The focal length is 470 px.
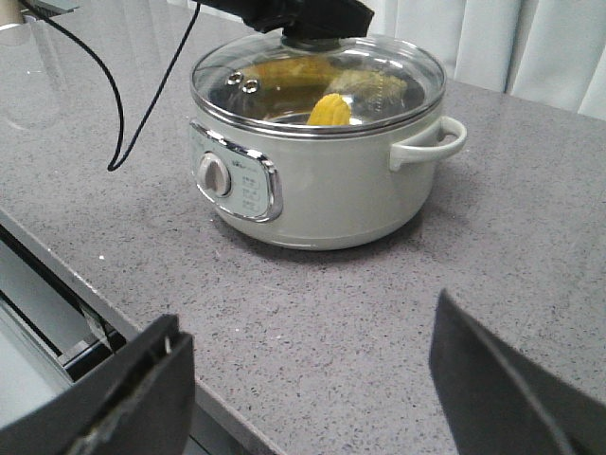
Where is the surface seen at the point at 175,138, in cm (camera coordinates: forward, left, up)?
(63.2, 16.8, 10.5)

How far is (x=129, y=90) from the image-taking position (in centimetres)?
75.5

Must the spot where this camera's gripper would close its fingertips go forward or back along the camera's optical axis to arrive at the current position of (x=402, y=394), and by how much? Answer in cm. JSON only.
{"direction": "forward", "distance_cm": 21.8}

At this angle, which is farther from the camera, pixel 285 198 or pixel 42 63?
pixel 42 63

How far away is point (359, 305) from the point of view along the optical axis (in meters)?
0.398

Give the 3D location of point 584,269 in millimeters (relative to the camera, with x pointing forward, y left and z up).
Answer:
(432, -261, -49)

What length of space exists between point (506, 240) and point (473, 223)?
3.6cm

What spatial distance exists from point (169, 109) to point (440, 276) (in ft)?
1.565

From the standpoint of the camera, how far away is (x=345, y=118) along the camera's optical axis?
0.434m

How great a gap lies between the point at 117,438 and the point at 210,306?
1.080 feet

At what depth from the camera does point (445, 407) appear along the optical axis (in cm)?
10.7

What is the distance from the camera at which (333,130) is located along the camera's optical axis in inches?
13.92

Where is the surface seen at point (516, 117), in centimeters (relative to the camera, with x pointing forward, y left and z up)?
(67.2, -30.9, 14.2)

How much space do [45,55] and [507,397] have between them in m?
1.007

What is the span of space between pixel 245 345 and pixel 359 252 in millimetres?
146

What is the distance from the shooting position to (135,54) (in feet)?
2.899

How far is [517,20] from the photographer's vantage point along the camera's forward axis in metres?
0.675

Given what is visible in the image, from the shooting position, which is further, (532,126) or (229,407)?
(532,126)

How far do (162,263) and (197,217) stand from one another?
0.234 feet

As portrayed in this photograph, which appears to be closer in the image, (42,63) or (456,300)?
(456,300)

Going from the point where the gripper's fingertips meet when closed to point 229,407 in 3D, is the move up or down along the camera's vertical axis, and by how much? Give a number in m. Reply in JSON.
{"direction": "down", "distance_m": 0.101}

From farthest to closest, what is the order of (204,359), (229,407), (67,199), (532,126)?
(532,126) → (67,199) → (204,359) → (229,407)

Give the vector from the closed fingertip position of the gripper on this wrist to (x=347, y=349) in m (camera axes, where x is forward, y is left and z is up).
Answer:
(0.248, -0.034, -0.072)

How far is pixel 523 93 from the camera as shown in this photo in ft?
2.344

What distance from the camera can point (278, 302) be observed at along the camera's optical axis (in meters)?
0.402

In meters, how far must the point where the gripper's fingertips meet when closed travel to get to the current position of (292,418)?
0.231

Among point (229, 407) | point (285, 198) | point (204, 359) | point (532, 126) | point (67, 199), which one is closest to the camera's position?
point (229, 407)
